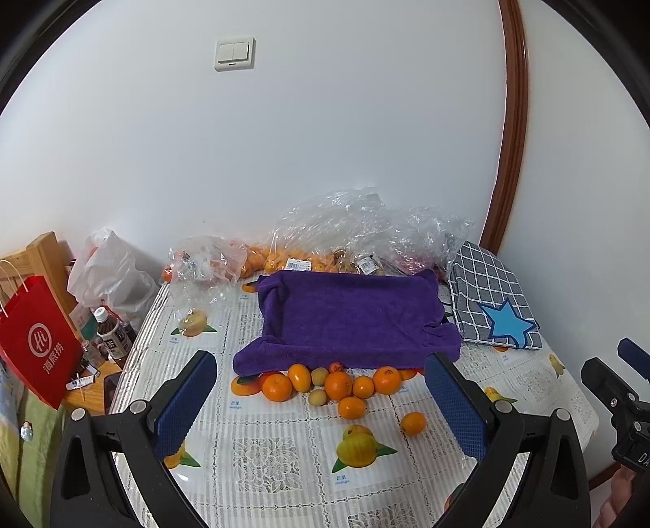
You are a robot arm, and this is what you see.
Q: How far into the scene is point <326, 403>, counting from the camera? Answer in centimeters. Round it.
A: 32
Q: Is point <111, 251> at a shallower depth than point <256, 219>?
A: yes
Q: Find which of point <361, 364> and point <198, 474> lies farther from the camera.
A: point <361, 364>
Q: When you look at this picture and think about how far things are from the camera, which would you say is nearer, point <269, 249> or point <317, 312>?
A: point <317, 312>
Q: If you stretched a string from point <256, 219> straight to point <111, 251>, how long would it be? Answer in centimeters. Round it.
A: 38
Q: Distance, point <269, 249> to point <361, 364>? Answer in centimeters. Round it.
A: 35
